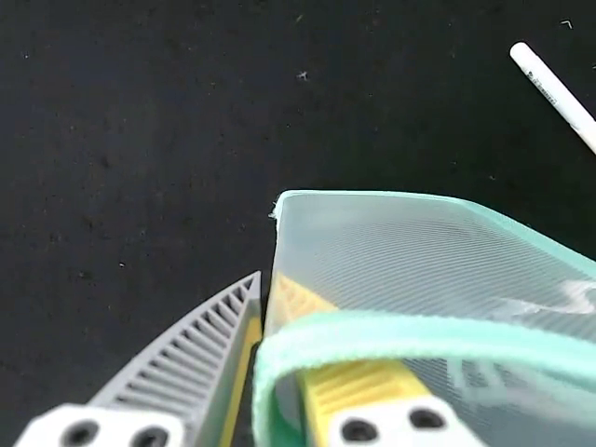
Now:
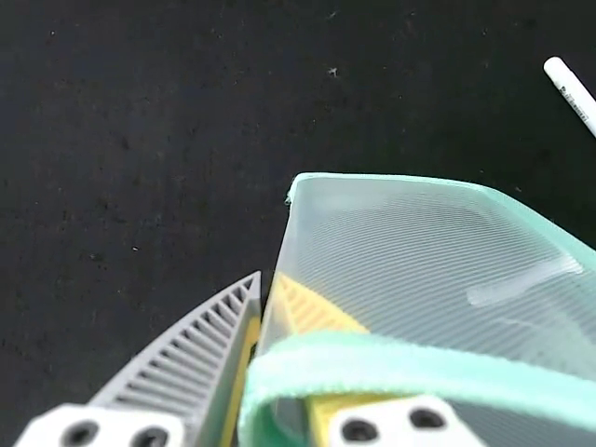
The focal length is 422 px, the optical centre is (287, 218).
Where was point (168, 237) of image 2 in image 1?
[152, 251]
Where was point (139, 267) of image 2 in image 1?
[126, 282]
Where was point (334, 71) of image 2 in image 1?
[304, 75]
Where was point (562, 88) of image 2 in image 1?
[530, 73]
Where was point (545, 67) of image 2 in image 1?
[511, 53]
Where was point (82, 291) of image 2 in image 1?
[73, 309]
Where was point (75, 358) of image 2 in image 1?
[72, 374]
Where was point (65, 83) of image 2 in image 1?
[43, 107]
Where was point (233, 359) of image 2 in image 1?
on the gripper
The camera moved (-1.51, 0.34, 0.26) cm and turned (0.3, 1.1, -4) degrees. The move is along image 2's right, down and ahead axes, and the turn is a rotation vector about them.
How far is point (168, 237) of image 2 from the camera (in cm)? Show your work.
In image 1: (152, 251)
Lens distortion: small
With the camera's turn undone = (152, 251) rotated by (-0.3, -1.1, 4) degrees = (141, 244)
Parallax in x = 141 − 168 = -27 px
Pixels from centre = 141 − 287 = -146 px
Depth = (focal length × move right − pixels from centre × move ahead) ÷ parallax = (422 × (-1.51) − (-146) × 0.26) ÷ (-27) = (-637.22 − (-37.96)) ÷ (-27) = -599.26 ÷ (-27) = 22.2 cm
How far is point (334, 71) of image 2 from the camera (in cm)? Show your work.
In image 1: (304, 75)
Lens distortion: small
With the camera's turn undone = (304, 75) rotated by (-0.3, -1.1, 4) degrees = (306, 79)
Parallax in x = 306 − 334 = -28 px
Pixels from centre = 306 − 287 = 19 px
Depth = (focal length × move right − pixels from centre × move ahead) ÷ parallax = (422 × (-1.51) − 19 × 0.26) ÷ (-28) = (-637.22 − 4.94) ÷ (-28) = -642.16 ÷ (-28) = 22.9 cm
